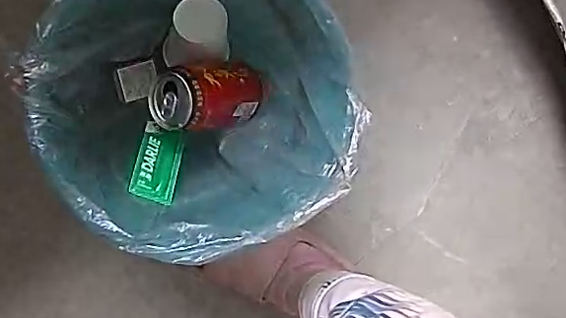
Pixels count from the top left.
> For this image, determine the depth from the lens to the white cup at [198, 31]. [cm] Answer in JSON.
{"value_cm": 56.3}
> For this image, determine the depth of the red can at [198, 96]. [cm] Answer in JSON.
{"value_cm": 54.1}
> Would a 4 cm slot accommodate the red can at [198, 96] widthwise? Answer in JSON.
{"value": false}
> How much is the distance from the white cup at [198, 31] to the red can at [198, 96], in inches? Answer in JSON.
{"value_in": 2.8}
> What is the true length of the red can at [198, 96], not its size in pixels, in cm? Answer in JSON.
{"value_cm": 11.4}
